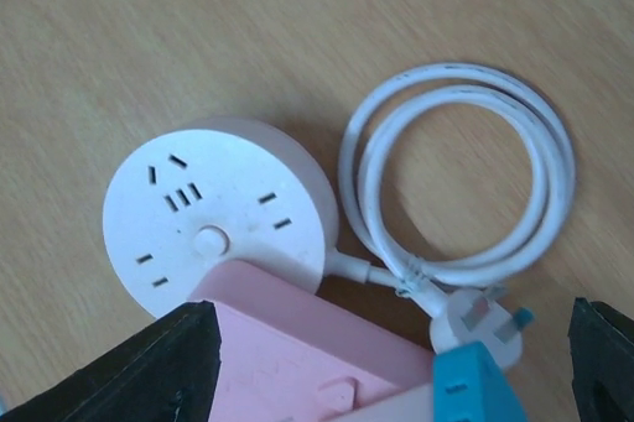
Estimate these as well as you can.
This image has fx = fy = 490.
[request] Work out where to send the fingers, relative to themselves, to reach the pink wedge-shaped power strip. Answer in a sentence.
[reply] My fingers reach the pink wedge-shaped power strip once I move 3.4 centimetres left, 8.2 centimetres down and 6.2 centimetres forward.
[request] how much do we shift the wrist sideways to center the fingers on the blue plug block
Answer in a sentence.
[reply] The arm's lateral step to align the jaws with the blue plug block is 2.5 centimetres right.
[request] From the tips of the fingers, how far forward along the approach axis is the white round socket at (218, 189)? Answer in a sentence.
[reply] Looking down the gripper's axis, the fingertips are behind the white round socket at (218, 189) by 10.5 centimetres.
[request] What direction, left or right, puts the gripper in line with the white round socket at (218, 189)? Answer in a sentence.
[reply] Relative to my fingers, the white round socket at (218, 189) is on my left.
[request] whats the distance gripper tips -> the white plug at (472, 318)
Answer in a sentence.
[reply] The white plug at (472, 318) sits 11.2 centimetres from the gripper's fingertips.
